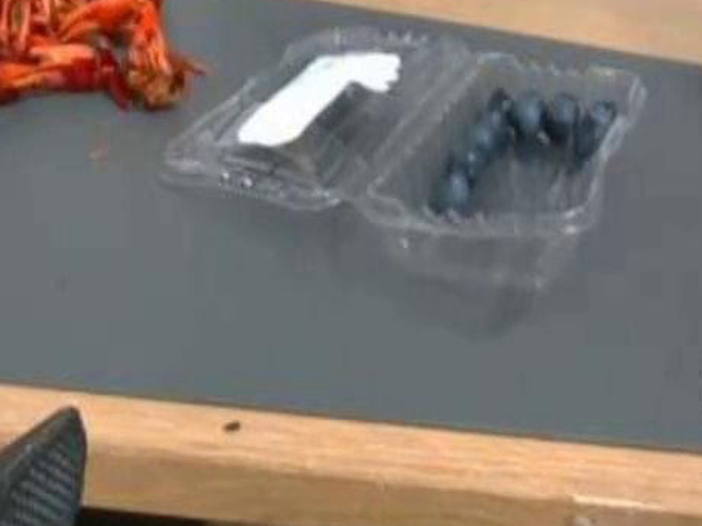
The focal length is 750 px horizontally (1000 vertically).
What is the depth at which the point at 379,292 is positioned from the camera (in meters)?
0.33

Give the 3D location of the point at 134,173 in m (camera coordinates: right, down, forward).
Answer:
(-0.105, -0.032, 0.364)

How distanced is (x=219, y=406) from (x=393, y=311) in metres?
0.09

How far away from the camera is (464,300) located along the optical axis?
1.091 ft

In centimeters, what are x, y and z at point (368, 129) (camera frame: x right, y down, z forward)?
(0.9, -5.1, 39.2)

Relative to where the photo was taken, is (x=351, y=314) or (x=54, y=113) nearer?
(x=351, y=314)

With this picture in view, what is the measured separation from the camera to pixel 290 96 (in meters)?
0.40

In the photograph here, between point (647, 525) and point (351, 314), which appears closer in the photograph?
point (647, 525)

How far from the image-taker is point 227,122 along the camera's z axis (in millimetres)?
415

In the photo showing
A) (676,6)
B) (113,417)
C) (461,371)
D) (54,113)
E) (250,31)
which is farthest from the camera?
(676,6)

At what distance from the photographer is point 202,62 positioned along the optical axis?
1.560 feet

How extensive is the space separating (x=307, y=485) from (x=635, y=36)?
55.7 centimetres

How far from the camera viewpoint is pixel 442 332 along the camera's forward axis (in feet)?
1.02

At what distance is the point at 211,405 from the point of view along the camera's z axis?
0.850 ft

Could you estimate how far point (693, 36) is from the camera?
28.40 inches

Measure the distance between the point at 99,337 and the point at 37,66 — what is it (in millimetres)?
174

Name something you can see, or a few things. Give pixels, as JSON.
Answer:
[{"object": "clear takeout container", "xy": [414, 151]}]

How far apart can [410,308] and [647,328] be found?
111 mm
